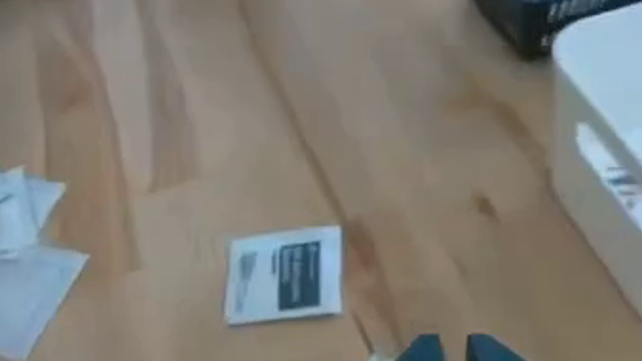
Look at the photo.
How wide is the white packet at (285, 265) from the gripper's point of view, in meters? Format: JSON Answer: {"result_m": 0.054}
